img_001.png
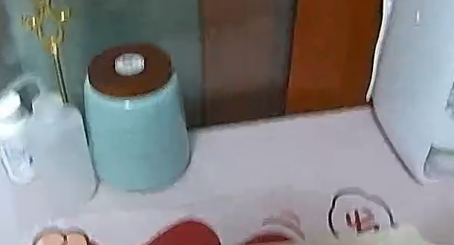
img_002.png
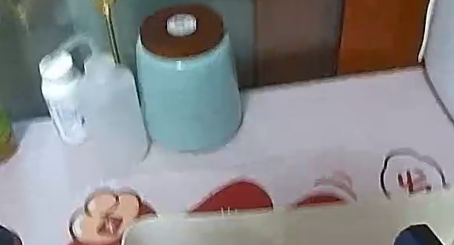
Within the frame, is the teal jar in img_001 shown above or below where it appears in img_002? below
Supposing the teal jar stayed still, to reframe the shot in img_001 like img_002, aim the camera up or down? down
